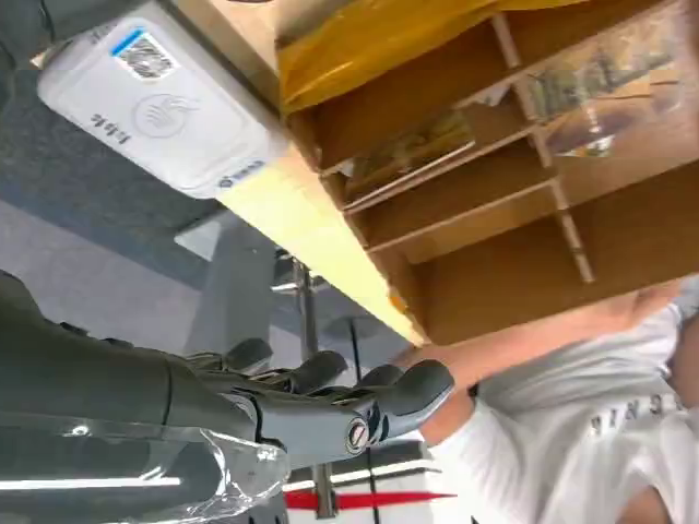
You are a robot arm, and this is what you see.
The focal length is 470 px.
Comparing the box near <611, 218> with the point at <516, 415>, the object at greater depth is the point at <516, 415>.
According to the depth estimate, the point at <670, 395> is 84.4 centimetres from the camera.
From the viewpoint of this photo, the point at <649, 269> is 26.1 centimetres away.
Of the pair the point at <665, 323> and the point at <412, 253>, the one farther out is the point at <665, 323>.
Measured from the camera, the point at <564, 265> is 28.3 centimetres away.
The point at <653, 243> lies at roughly 26.7 centimetres from the camera.
